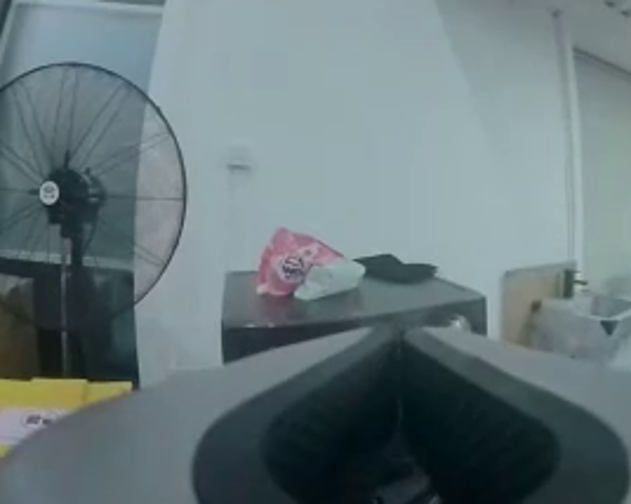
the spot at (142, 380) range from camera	1.39 meters.
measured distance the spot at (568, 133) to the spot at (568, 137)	0.03 meters.
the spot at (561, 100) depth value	1.77 meters.
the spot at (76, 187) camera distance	1.00 meters.
